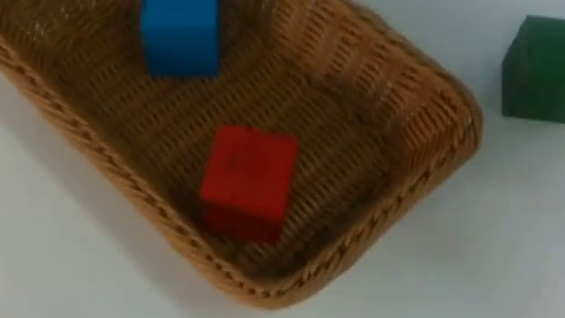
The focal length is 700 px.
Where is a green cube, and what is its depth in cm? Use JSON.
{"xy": [547, 68], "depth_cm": 45.1}
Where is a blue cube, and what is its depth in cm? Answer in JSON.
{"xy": [180, 18], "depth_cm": 45.0}
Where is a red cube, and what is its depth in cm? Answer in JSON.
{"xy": [248, 181], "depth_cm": 39.9}
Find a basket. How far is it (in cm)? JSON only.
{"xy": [432, 91], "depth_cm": 42.9}
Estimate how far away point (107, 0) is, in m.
0.511
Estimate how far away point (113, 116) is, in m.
0.480
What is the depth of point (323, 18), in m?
0.463
